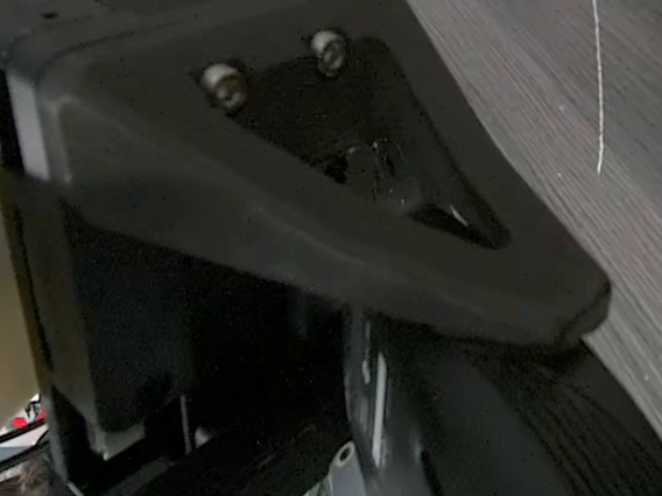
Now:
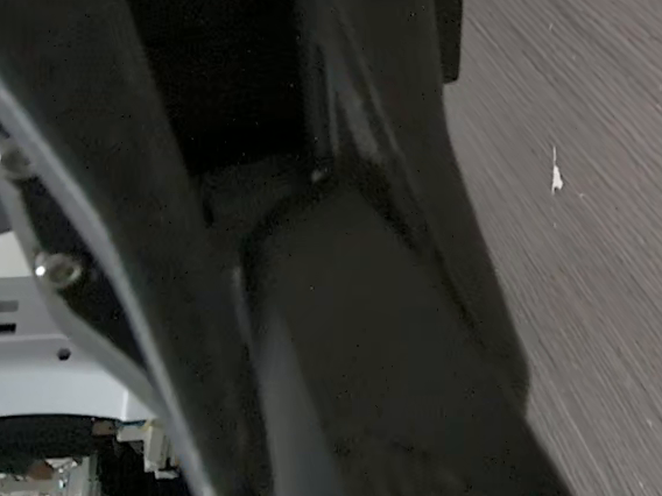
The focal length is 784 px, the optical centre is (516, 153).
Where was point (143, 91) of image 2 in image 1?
moved
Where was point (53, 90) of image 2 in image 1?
moved
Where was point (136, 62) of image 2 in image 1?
moved
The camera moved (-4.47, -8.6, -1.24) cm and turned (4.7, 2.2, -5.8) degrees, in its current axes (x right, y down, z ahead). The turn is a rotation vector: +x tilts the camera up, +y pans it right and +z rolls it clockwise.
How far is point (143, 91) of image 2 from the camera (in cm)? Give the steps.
Same point in image 1: it moved, so can't triangulate
Depth ~ 9.6 cm
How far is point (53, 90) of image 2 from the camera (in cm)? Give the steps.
Same point in image 1: it moved, so can't triangulate
Depth ~ 9.2 cm
